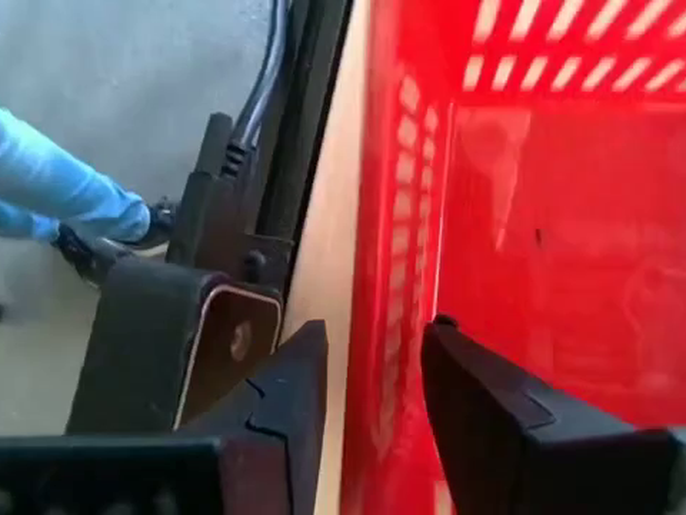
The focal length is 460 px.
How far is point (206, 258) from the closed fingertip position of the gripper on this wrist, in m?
0.049

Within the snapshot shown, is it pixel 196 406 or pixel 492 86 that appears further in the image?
pixel 492 86

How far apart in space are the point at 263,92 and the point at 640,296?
131 mm

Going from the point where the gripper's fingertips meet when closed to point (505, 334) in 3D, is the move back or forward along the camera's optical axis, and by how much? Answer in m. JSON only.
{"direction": "forward", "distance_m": 0.033}

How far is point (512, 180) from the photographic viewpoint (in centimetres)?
14.8

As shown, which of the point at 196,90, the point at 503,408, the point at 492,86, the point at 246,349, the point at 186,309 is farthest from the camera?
the point at 196,90

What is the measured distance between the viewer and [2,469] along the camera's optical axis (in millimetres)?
34

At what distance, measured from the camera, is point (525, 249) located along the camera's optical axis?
0.145 metres

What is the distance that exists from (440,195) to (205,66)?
1124 mm

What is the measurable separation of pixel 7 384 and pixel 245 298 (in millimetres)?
1218

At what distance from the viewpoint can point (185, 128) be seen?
3.567ft

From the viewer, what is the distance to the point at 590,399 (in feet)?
0.453

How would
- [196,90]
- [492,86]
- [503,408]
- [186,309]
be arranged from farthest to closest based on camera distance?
[196,90] > [492,86] > [186,309] > [503,408]

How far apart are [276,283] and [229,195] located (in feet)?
0.106

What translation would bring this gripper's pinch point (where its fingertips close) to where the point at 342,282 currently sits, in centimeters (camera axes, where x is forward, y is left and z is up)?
(4.0, 0.8, 1.1)

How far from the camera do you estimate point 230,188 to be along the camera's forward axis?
131 mm

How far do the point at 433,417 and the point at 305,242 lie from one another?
0.249 feet

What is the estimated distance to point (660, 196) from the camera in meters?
0.142

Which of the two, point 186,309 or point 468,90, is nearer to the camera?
point 186,309

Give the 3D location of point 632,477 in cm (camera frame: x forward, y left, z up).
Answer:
(4.3, -2.7, -2.0)

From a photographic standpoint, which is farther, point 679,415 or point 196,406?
point 679,415

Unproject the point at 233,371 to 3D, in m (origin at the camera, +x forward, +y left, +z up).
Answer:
(0.113, 0.027, -0.028)

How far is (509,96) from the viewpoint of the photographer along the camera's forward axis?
150 millimetres

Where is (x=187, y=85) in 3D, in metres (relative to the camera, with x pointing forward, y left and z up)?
(1.109, 0.375, 0.416)

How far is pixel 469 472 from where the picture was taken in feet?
0.257

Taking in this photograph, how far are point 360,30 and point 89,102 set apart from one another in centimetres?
120.3

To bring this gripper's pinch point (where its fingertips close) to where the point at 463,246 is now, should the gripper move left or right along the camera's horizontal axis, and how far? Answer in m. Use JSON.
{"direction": "right", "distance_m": 0.030}
